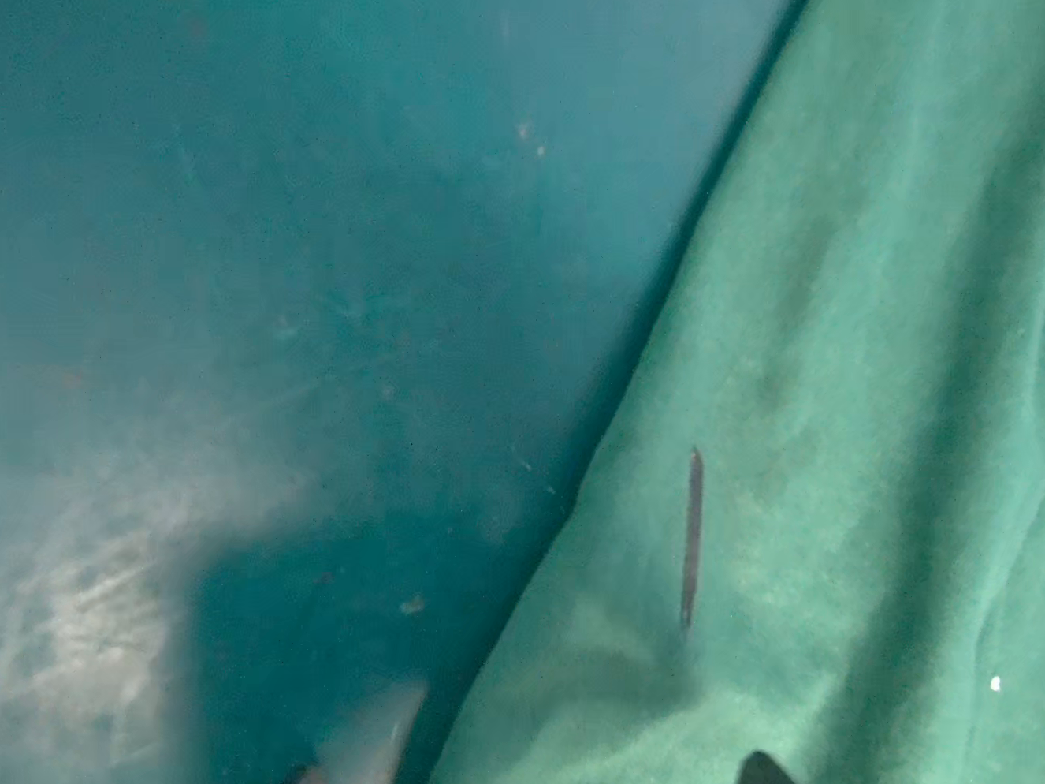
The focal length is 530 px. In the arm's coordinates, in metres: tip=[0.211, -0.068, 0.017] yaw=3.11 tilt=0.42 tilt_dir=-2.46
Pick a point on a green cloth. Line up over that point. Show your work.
Green cloth: at (970, 359)
Where the gripper would land: (506, 723)
Error right in the image ≈ 0.113 m
Error up in the image ≈ 0.064 m
Image right, in the arm's axes = (cos(yaw), sin(yaw)) = (cos(3.11), sin(3.11)) = (-1.000, 0.032)
Image up, in the arm's axes = (-sin(yaw), cos(yaw)) = (-0.032, -1.000)
Move = error right × image right + error up × image up = 0.113 × (-1.000, 0.032) + 0.064 × (-0.032, -1.000) = (-0.115, -0.060) m
Goal = tip + move = (0.211, -0.068) + (-0.115, -0.060) = (0.096, -0.128) m
Distance to move = √((-0.115)² + (-0.060)²) = 0.130 m
Already lined up (within 0.02 m)? 0.130 ≥ 0.02, so no
